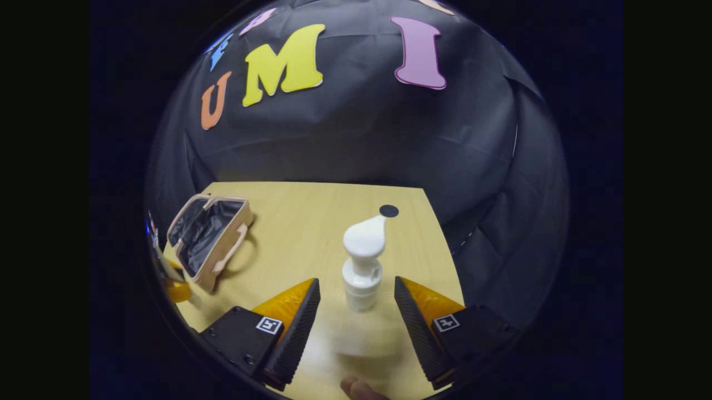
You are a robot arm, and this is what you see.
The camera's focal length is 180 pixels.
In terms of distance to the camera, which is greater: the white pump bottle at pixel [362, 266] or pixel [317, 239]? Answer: That would be pixel [317, 239].
